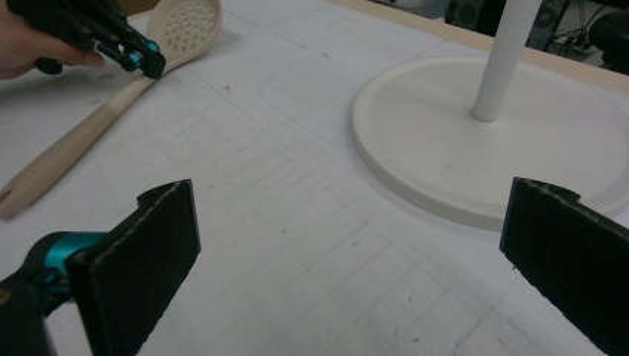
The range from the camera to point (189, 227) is 0.088 m.
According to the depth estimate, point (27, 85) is 0.367 m from the camera.
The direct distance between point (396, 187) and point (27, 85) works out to 0.428 m.
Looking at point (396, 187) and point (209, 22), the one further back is point (209, 22).
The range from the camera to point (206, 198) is 0.224 m.
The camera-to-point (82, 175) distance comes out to 0.249 m.
